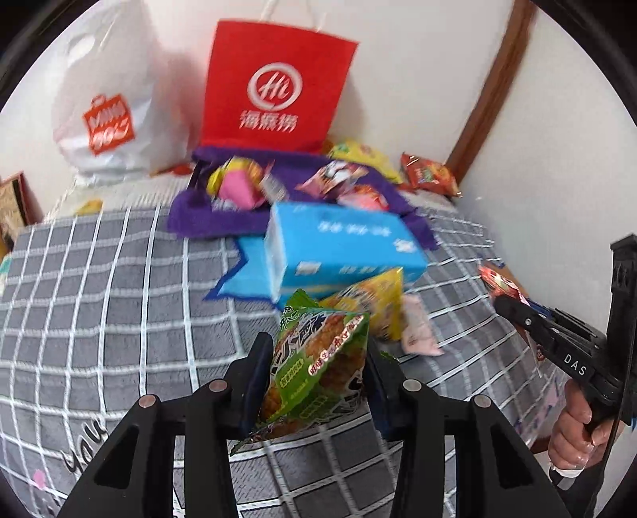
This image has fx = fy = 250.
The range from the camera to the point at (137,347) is 15.8 centimeters.
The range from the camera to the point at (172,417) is 6.1 centimeters.
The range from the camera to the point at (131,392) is 13.0 centimeters.
